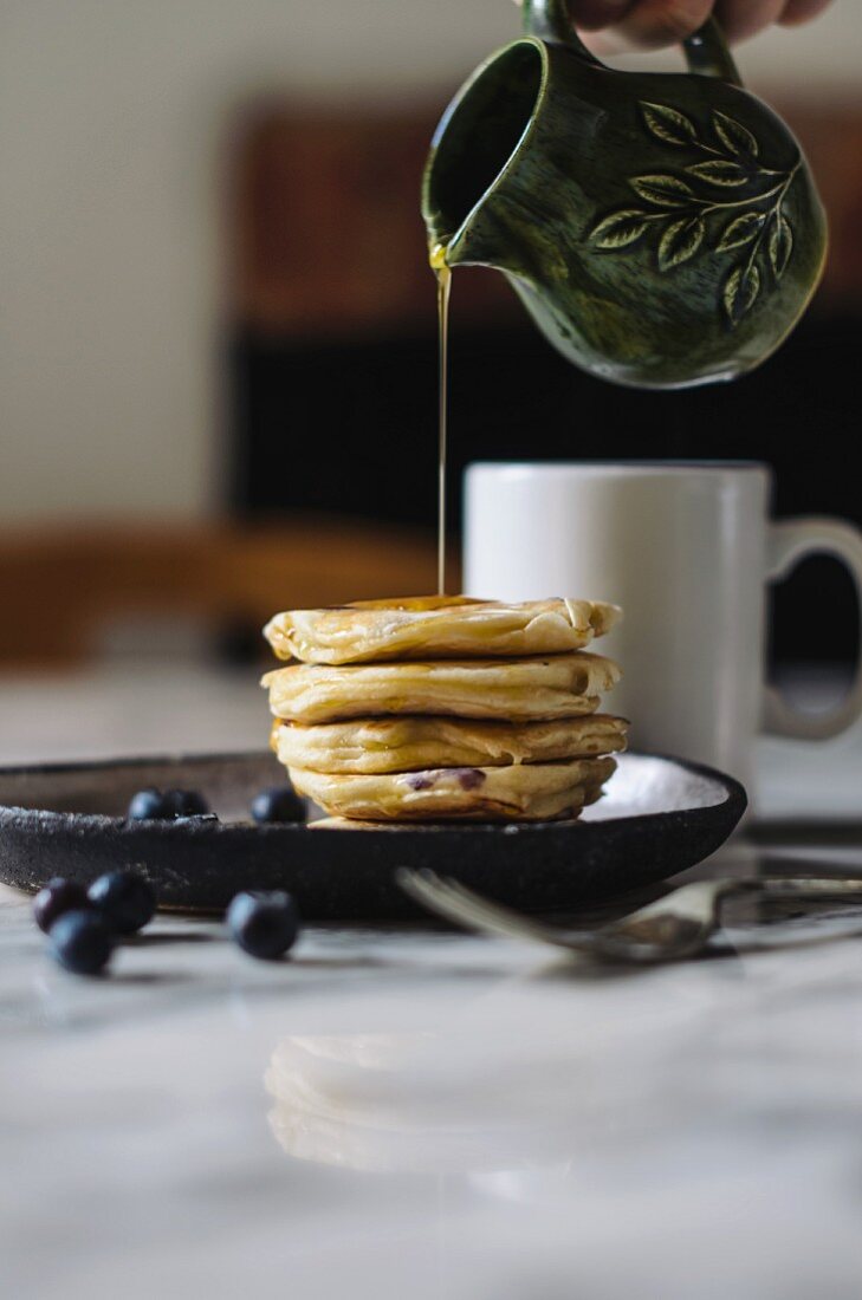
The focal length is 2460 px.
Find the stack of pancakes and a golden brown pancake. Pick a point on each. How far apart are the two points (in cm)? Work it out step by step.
Stack of pancakes: pixel (445, 707), depth ≈ 54.9 cm
Golden brown pancake: pixel (435, 629), depth ≈ 55.1 cm
Difference in the image plane ≈ 1.8 cm
Depth difference = 55.1 - 54.9 = 0.2 cm
Distance = sqrt(difference in the image plane^2 + depth difference^2) = sqrt(1.8^2 + 0.2^2) = 1.8 cm
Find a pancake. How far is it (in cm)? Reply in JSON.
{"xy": [441, 742], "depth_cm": 55.0}
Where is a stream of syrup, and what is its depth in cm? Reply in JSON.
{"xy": [442, 405], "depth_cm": 68.3}
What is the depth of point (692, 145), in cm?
59.9
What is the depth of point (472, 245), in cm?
58.4
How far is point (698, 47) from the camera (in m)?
0.646
